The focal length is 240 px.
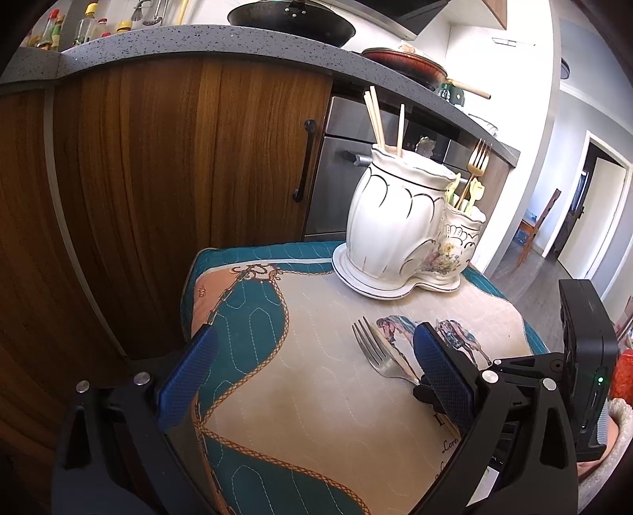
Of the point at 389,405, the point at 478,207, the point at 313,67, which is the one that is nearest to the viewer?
the point at 389,405

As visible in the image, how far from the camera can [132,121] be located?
231 millimetres

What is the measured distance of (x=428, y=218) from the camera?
0.191 meters

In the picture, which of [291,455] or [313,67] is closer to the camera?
[291,455]

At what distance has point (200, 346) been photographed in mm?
90

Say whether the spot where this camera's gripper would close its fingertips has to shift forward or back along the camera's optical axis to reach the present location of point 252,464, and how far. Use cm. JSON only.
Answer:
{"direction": "back", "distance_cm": 2.2}

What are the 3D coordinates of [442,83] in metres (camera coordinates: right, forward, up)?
(0.473, 0.623, 0.645)

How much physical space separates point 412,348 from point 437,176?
0.161m

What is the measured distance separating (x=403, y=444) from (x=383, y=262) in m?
0.161

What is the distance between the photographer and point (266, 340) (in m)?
0.193

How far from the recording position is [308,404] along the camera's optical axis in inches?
6.10

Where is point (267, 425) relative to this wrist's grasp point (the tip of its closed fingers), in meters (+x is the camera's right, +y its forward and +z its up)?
(-0.031, 0.004, -0.077)

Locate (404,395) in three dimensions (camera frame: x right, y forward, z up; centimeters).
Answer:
(7.6, 17.0, -11.3)

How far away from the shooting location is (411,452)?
128 mm

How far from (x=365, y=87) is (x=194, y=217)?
0.397m

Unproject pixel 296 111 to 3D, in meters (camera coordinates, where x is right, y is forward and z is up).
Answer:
(-0.027, 0.342, 0.241)

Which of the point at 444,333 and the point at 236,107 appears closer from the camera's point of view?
the point at 444,333

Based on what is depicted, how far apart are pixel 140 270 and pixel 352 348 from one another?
15.59 inches

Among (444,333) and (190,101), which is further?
(190,101)

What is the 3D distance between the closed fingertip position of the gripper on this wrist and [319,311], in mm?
102

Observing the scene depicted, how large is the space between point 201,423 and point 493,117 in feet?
4.743

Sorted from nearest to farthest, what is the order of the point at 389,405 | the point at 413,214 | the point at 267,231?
the point at 389,405 → the point at 413,214 → the point at 267,231

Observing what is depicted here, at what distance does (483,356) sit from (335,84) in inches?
18.86

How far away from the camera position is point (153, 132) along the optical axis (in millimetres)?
259

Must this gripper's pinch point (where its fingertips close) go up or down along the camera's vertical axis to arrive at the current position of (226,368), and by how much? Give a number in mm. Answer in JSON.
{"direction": "down", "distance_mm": 47}

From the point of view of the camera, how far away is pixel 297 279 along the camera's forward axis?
0.853 feet

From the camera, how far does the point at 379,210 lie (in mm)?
200
